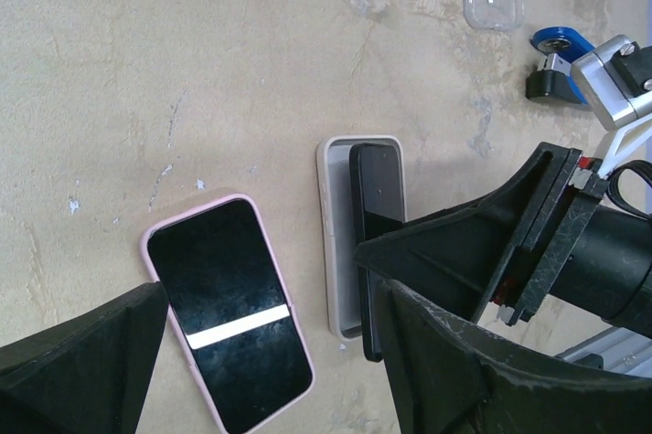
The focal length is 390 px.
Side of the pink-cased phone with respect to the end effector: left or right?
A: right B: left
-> B
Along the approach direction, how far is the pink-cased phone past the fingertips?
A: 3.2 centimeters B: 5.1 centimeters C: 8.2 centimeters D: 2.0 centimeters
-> C
